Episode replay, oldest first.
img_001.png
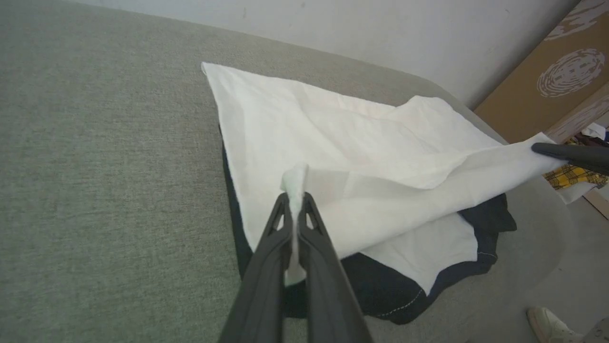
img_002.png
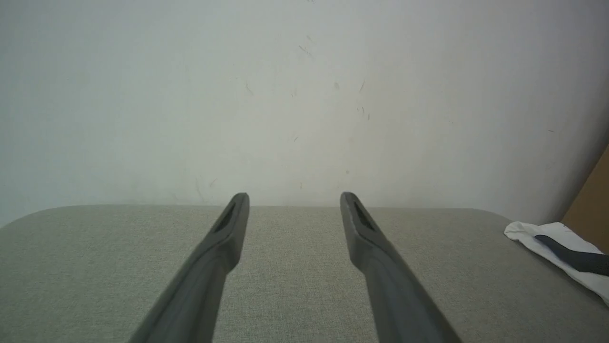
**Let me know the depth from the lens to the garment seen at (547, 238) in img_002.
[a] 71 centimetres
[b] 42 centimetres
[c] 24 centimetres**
b

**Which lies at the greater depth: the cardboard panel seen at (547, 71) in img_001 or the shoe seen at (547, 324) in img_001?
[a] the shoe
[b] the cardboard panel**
b

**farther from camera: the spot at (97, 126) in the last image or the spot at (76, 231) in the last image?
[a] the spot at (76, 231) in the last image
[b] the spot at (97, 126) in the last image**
b

